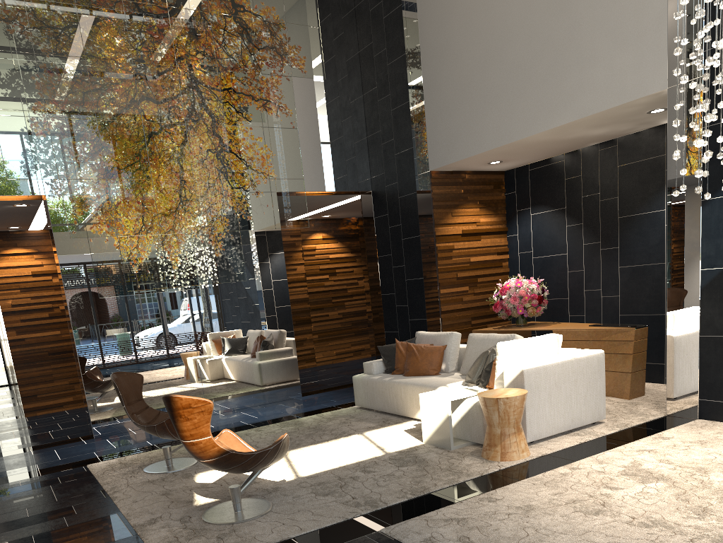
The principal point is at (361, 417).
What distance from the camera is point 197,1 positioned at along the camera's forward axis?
21.3 ft

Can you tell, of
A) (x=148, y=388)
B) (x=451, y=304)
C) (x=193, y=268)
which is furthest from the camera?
(x=451, y=304)

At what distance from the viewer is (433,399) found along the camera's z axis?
5304 millimetres

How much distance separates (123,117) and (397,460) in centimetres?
454

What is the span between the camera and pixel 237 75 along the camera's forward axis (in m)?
6.79

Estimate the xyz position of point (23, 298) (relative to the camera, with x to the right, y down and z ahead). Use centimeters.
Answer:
(-517, -183, 931)

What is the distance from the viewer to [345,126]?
857 cm

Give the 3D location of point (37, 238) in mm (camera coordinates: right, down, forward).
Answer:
(-4945, -2736, 9300)

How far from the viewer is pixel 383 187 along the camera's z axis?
28.4 feet

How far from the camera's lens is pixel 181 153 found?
6590 mm

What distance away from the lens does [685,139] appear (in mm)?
3525

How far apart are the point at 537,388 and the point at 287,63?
16.2ft

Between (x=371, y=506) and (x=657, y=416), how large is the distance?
3.15 metres

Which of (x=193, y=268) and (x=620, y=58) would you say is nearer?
(x=620, y=58)

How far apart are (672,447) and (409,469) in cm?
203

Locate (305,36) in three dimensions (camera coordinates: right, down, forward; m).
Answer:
(-0.66, -4.48, 7.15)

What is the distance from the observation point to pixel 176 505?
14.9 feet

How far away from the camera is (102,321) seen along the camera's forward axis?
724 cm

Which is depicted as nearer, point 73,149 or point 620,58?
point 620,58

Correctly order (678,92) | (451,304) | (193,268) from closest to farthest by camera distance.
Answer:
(678,92) → (193,268) → (451,304)

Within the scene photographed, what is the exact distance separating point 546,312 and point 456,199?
1942mm

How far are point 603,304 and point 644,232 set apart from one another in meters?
0.96

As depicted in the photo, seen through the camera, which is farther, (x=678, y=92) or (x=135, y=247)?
(x=135, y=247)
